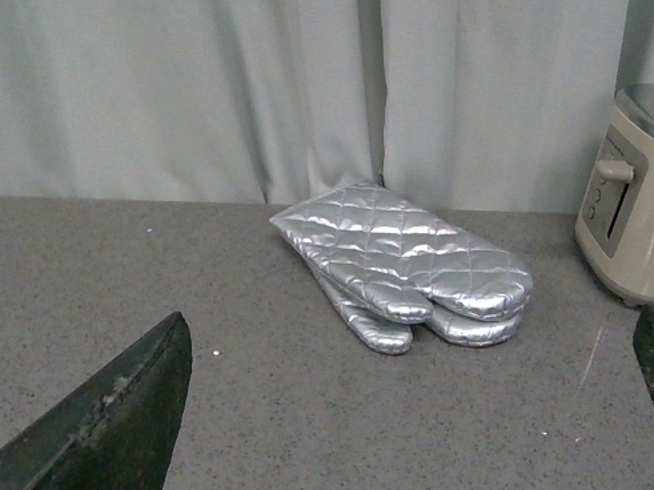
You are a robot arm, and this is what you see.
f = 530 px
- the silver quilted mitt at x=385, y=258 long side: 28 cm.
